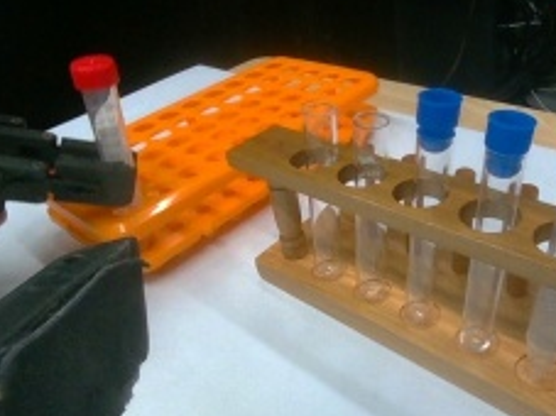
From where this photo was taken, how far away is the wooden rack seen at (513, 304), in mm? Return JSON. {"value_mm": 241}
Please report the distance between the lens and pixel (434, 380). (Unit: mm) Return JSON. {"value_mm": 233}
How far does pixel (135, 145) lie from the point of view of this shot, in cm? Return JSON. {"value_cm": 39.6}
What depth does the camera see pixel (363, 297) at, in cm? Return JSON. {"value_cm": 26.6}
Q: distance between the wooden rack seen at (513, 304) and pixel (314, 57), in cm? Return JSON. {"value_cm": 151.0}
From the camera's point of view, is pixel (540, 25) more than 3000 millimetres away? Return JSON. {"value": false}
